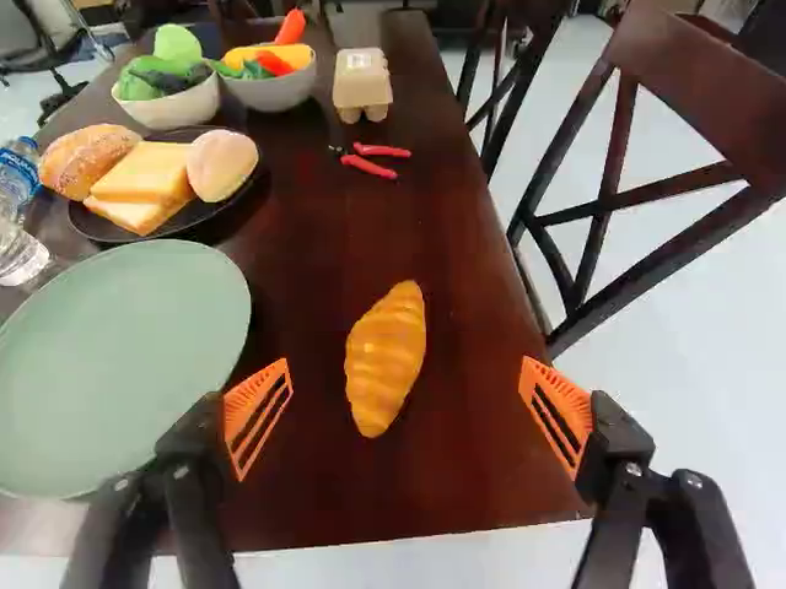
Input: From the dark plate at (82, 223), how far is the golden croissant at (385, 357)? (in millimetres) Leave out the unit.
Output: 431
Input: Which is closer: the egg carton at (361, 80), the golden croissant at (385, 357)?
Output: golden croissant
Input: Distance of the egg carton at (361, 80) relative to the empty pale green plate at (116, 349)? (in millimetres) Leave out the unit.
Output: 465
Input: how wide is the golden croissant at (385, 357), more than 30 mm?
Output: Yep.
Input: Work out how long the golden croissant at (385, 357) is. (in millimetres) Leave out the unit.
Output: 114
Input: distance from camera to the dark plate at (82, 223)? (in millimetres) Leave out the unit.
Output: 350
